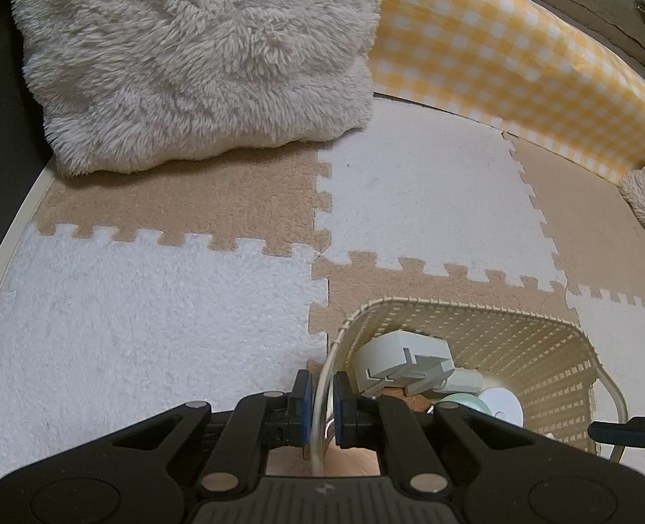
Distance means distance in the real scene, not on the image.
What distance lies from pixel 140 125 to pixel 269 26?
0.445 ft

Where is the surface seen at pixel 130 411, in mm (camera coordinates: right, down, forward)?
(-135, 101, 205)

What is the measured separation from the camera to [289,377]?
241 mm

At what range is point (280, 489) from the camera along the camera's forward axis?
0.180ft

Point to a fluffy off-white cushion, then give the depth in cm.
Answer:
[201, 50], 23.3 cm

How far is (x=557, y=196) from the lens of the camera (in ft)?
1.423

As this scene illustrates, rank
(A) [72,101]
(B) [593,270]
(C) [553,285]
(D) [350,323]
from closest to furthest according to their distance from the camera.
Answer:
(D) [350,323] → (A) [72,101] → (C) [553,285] → (B) [593,270]

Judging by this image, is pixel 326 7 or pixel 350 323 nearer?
pixel 350 323

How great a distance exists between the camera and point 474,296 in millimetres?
309

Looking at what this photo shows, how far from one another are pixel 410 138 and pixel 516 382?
0.314 m

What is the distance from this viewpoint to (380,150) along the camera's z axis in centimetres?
39.7

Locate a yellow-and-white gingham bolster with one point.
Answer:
(510,57)

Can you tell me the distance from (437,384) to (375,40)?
16.06 inches

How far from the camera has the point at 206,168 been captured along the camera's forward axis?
1.106 feet

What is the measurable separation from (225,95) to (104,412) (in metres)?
0.267

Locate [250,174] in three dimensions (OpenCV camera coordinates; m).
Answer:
(-0.071, -0.088, 0.342)

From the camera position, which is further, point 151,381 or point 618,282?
point 618,282

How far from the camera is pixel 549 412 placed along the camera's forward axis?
21.4 cm

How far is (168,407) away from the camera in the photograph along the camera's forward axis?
213 millimetres
